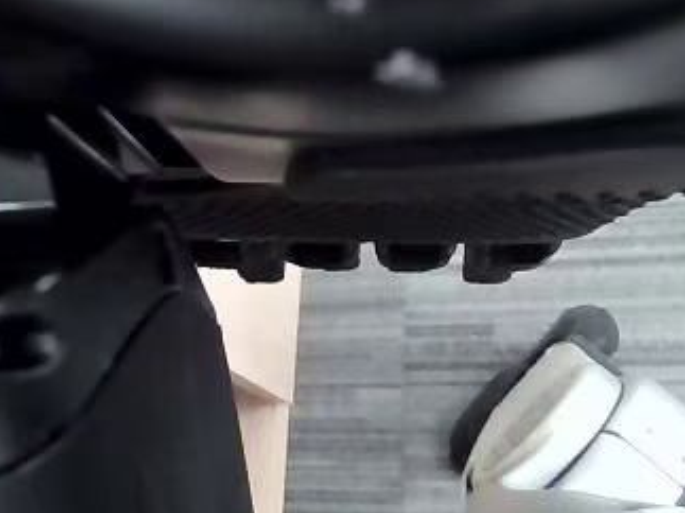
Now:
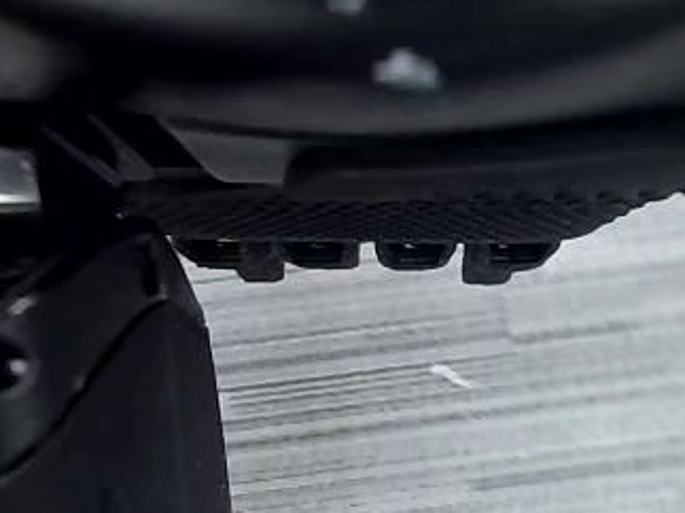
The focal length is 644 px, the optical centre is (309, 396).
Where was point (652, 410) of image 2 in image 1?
out of view
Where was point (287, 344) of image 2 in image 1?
hidden
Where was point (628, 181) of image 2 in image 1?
on the gripper
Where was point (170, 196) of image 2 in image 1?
on the gripper
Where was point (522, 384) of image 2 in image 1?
out of view
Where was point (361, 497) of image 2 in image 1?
out of view
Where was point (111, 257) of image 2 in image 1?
on the gripper
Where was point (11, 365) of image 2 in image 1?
on the gripper
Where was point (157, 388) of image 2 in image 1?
on the gripper
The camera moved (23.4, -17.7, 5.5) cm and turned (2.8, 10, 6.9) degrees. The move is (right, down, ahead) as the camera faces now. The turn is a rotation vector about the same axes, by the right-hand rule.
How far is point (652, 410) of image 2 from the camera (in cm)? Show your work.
Same point in image 1: out of view, so can't triangulate
Depth by eye ≈ 60.8 cm
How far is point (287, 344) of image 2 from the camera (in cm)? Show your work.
Same point in image 1: hidden, so can't triangulate
Depth by eye ≈ 66.3 cm
